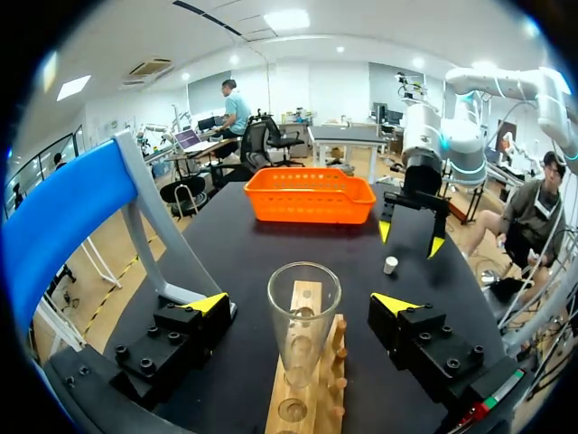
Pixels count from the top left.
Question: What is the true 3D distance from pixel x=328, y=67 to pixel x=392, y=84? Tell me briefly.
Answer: A string stretched from pixel x=328, y=67 to pixel x=392, y=84 would measure 5.7 ft.

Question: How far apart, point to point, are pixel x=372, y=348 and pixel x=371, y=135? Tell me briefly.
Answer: The 3D distance between pixel x=372, y=348 and pixel x=371, y=135 comes to 6.9 ft.

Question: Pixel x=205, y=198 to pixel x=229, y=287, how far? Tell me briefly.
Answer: As the crow flies, pixel x=205, y=198 to pixel x=229, y=287 is 3.8 ft.

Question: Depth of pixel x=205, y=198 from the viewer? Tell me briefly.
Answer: From the viewpoint of this photo, pixel x=205, y=198 is 4.2 ft away.

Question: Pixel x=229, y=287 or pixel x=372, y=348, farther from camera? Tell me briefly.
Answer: Of pixel x=229, y=287 and pixel x=372, y=348, the one farther from the camera is pixel x=229, y=287.

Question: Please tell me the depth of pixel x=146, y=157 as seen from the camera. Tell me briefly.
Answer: Seen from the camera, pixel x=146, y=157 lies at a depth of 7.3 ft.

